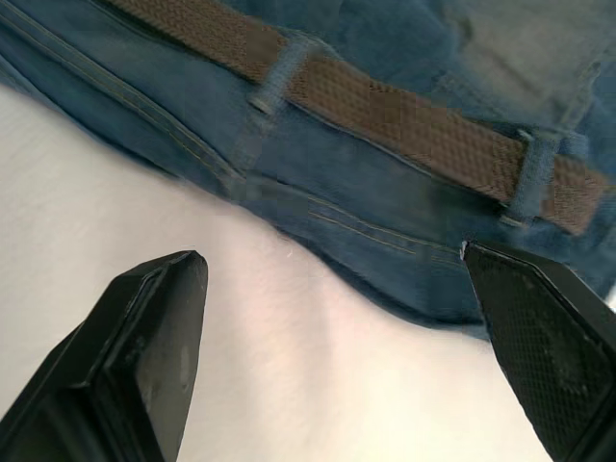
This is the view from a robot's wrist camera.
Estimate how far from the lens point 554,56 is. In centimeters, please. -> 17.5 cm.
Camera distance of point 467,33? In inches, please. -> 6.5 in.
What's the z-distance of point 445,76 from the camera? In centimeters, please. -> 15.8 cm.
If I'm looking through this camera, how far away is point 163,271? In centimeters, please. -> 7.5 cm.
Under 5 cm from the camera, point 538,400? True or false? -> False.
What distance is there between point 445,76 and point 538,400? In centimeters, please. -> 13.2 cm.
